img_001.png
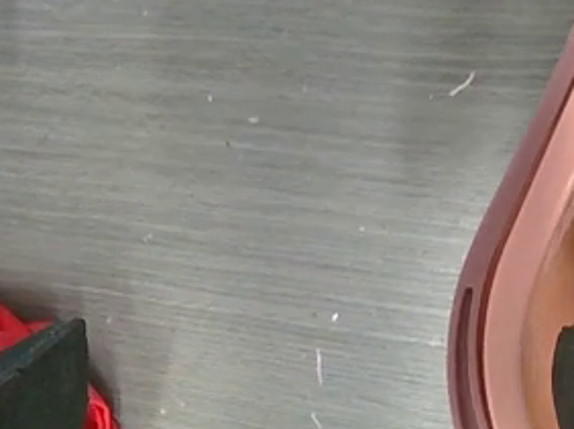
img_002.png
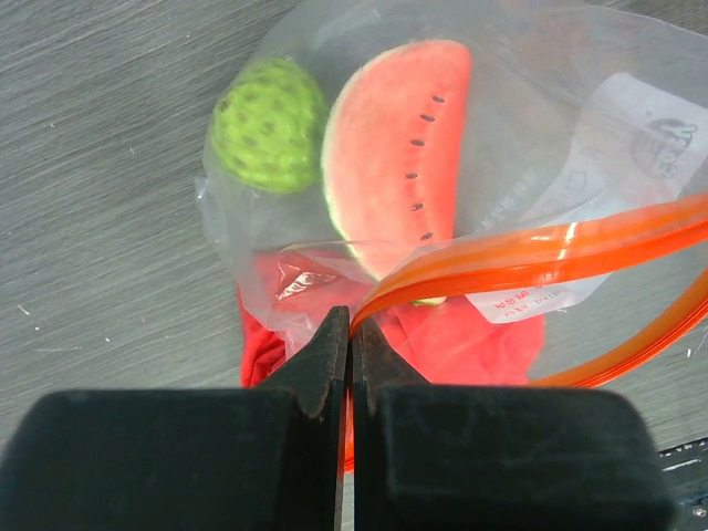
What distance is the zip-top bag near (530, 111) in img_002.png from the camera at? ~30.1 cm
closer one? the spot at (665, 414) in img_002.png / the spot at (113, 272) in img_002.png The spot at (113, 272) in img_002.png
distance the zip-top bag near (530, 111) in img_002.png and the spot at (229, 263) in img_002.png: ~24.5 cm
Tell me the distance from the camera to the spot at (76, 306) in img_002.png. ~34.3 cm
